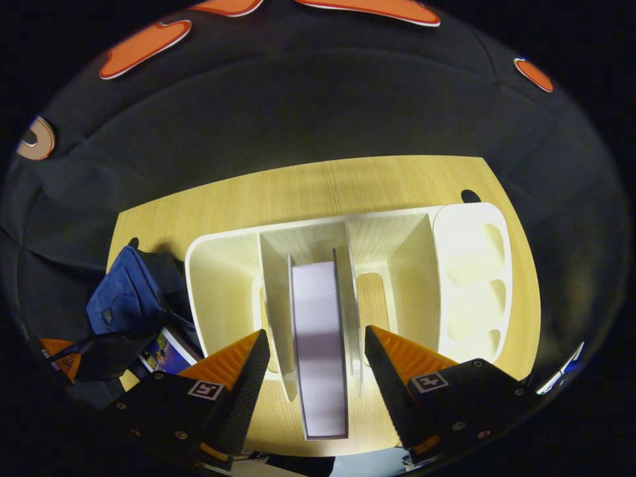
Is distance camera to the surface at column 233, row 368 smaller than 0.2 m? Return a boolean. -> True
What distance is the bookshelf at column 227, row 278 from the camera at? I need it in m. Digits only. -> 0.267
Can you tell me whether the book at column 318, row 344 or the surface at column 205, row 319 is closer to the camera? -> book at column 318, row 344
